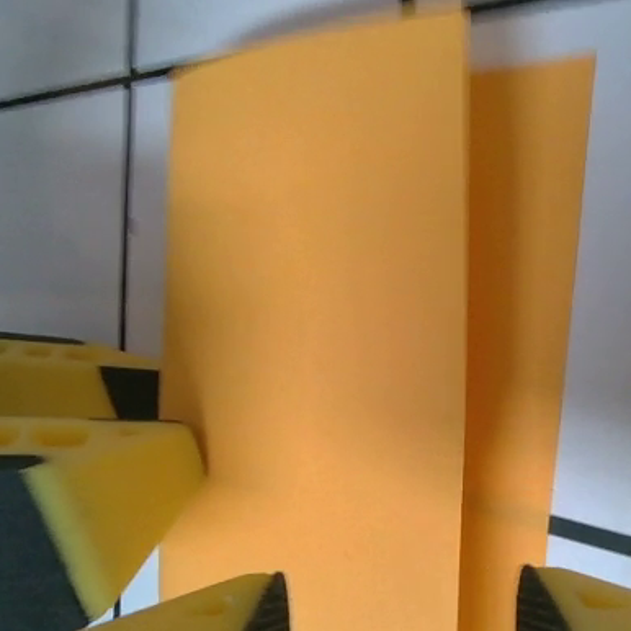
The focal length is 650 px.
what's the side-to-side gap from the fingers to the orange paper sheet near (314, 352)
1.8 cm to the left
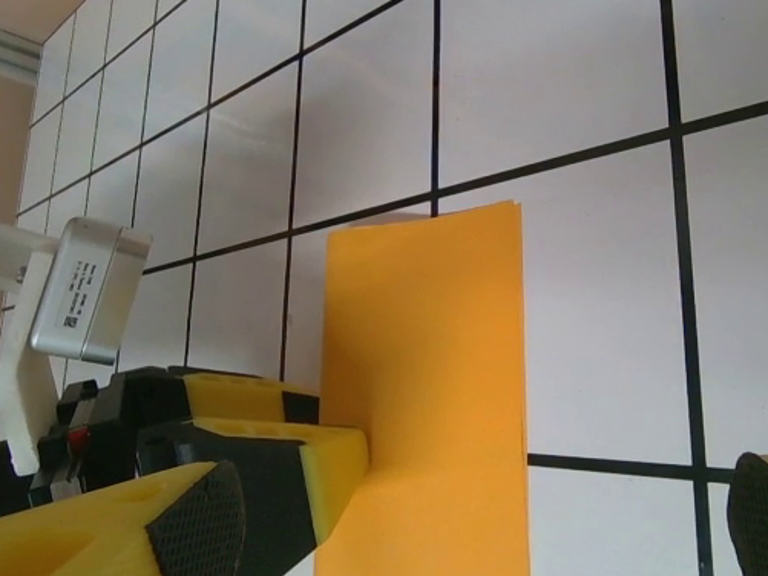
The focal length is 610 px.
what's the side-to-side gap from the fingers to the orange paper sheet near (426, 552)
1.9 cm to the left
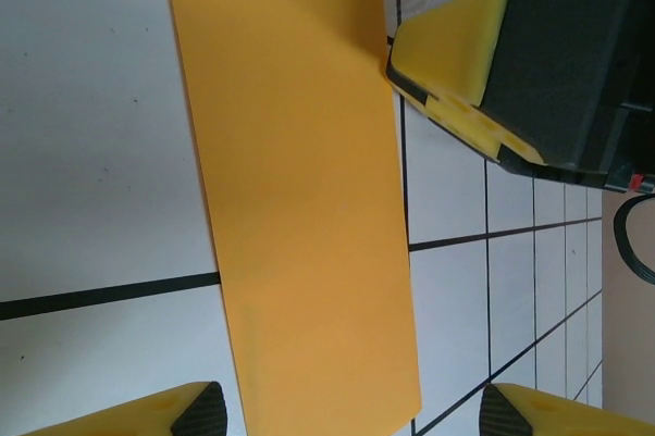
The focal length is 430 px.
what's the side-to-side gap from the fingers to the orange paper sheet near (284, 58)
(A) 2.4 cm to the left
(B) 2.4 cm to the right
(A) 2.4 cm to the left
